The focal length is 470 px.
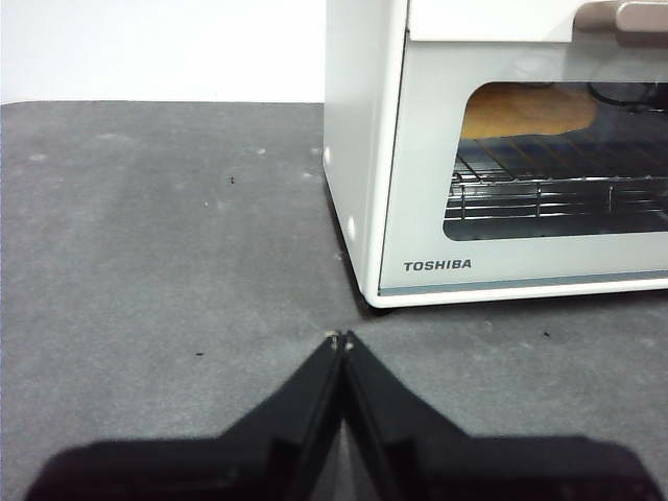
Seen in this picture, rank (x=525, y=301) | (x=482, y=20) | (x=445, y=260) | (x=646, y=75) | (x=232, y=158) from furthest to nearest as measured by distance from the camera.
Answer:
(x=232, y=158) → (x=525, y=301) → (x=445, y=260) → (x=646, y=75) → (x=482, y=20)

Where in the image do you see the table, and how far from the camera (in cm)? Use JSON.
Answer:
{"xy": [158, 240], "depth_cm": 37.9}

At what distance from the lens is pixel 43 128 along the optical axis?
578 millimetres

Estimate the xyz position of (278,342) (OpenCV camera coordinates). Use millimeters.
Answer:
(-39, 56, 290)

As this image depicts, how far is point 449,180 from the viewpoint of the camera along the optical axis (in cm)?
24.5

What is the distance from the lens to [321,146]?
567 millimetres

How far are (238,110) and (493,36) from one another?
0.526 metres

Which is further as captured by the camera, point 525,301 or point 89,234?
point 89,234

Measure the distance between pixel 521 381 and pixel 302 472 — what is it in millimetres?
231

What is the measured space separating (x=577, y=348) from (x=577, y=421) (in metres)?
0.059

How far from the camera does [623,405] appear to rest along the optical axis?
261 mm

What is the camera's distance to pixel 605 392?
0.267m

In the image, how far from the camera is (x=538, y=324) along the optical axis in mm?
314

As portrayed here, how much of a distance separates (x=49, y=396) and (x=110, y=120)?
1.511 ft

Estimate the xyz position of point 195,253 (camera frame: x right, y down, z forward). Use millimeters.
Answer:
(-113, 1, 367)

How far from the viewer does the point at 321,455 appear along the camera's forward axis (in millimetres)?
90

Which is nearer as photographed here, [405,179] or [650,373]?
[405,179]

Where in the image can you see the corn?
[527,110]

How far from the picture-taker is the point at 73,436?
0.757 feet
